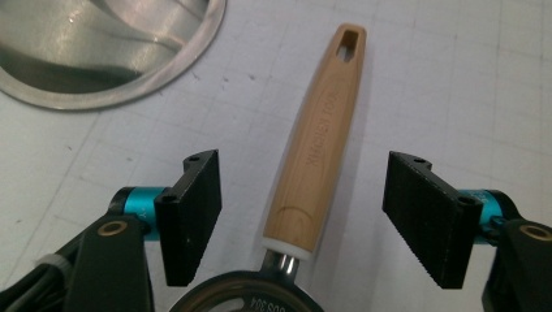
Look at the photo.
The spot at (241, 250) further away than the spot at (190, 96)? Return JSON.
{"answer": false}

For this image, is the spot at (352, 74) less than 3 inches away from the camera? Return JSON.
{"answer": false}

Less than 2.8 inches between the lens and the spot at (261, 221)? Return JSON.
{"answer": false}

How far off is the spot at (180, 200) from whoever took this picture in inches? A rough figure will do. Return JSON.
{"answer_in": 3}

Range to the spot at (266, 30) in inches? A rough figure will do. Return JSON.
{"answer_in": 6}

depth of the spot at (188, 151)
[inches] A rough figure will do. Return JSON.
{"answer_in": 5}

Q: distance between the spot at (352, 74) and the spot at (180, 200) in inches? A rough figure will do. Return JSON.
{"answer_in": 4}

